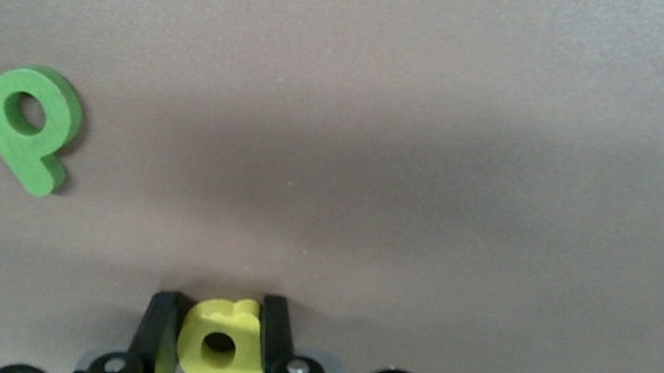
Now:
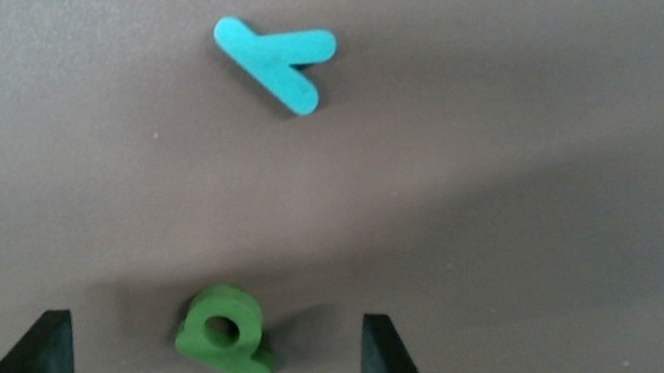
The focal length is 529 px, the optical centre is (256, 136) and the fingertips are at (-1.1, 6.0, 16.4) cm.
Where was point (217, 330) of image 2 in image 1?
[22, 110]
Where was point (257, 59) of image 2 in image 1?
out of view
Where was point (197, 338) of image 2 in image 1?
out of view
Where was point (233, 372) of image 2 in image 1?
[14, 163]
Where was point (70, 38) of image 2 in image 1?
out of view
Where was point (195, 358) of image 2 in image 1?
out of view
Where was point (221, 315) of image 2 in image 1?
[35, 95]
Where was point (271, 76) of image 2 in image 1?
out of view
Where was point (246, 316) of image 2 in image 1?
[60, 112]
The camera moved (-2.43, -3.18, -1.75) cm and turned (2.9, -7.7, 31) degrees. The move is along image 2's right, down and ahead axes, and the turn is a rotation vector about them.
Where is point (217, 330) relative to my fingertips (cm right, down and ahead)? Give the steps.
Match in image 1: (22, 110)
Lens distortion: small
Corrected for the turn = (22, 110) rotated by (-2.9, 7.7, -31) degrees = (125, 237)
Shift in y = 237 - 330 = -93 px
Pixels from centre = 237 - 136 = 101 px
Depth = (focal length × move down - pixels from centre × move ahead) / shift = (529 × (-3.18) - 101 × (-1.75)) / (-93) = (-1682.22 - (-176.75)) / (-93) = -1505.47 / (-93) = 16.2 cm
Right of the camera = (x - centre x) × depth / focal length = (217 - 256) × 16.2 / 529 = -1.2 cm
Down from the camera = (y - centre y) × depth / focal length = (330 - 136) × 16.2 / 529 = 5.9 cm
From the fingertips = (right, down, depth) - fingertips = (-1.2, 5.9, 16.2) - (-1.1, 6.0, 16.4) = (-0.1, -0.1, -0.2) cm
If I closed now, would that point be between the fingertips? yes
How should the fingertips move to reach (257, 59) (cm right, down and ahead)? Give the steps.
Match in image 1: out of view, so can't triangulate
Depth ≈ 14.4 cm
Right of the camera = (x - centre x) × depth / focal length = (257 - 256) × 14.4 / 529 = 0.0 cm
Down from the camera = (y - centre y) × depth / focal length = (59 - 136) × 14.4 / 529 = -2.1 cm
From the fingertips = (right, down, depth) - fingertips = (0.0, -2.1, 14.4) - (-1.1, 6.0, 16.4) = (1.1, -8.1, -2.0) cm
If I closed now, would that point be between the fingertips? no
